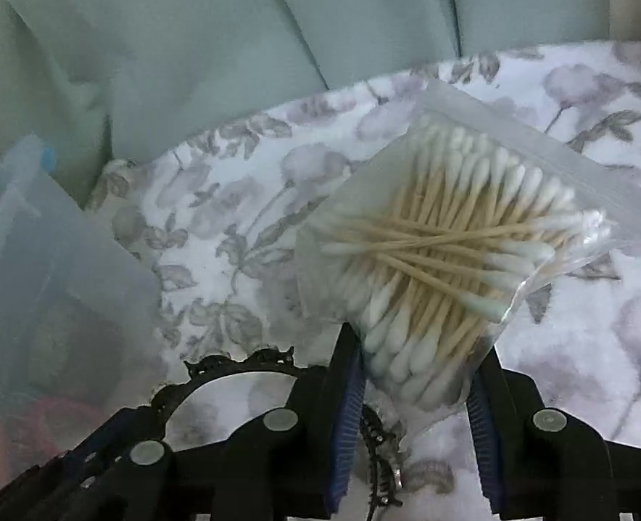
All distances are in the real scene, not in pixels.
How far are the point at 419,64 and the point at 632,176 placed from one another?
0.190 meters

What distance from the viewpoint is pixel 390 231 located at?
0.413 feet

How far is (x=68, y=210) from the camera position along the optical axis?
27.0 cm

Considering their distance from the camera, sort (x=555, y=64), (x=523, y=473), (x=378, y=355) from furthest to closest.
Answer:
(x=555, y=64)
(x=378, y=355)
(x=523, y=473)

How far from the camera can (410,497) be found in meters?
0.196

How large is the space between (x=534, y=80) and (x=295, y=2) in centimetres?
18.6

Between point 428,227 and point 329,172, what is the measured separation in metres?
0.218

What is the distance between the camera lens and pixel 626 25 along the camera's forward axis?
0.251m

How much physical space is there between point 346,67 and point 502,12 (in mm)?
130

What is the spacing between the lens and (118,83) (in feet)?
1.248

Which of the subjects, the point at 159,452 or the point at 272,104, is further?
the point at 272,104

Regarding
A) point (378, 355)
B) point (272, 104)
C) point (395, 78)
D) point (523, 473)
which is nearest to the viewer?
point (523, 473)

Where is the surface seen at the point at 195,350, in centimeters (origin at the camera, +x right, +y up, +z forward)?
(-9.1, -6.5, 30.9)

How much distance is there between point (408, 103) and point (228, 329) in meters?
0.218

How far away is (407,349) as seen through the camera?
11.1 cm

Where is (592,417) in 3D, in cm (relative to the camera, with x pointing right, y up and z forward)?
(12.1, -7.7, 17.1)

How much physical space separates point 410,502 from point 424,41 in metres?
0.307

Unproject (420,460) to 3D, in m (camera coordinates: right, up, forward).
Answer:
(0.045, -0.101, 0.203)

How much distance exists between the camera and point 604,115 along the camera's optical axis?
242 mm

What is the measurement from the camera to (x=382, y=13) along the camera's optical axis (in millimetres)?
279

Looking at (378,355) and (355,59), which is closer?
(378,355)

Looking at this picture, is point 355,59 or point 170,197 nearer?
point 355,59

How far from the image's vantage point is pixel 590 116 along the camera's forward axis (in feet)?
0.810
